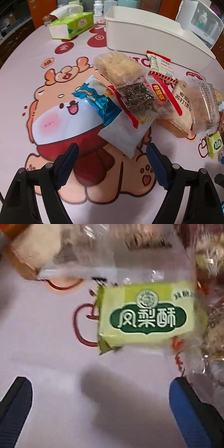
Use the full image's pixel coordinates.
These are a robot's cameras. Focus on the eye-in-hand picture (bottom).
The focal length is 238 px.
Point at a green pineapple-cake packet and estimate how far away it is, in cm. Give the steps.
Pixel: (146, 318)
Edges: (98, 319), (194, 314)
Size in the image = sqrt((194 - 98)**2 + (319 - 314)**2) = 96 px
Actual size ~ 5.8 cm
Distance = focal length * actual size / size in the image = 238 * 5.8 / 96 = 14.4 cm
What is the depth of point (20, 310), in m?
0.19
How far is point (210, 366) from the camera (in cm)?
13.1
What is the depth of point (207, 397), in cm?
12.5
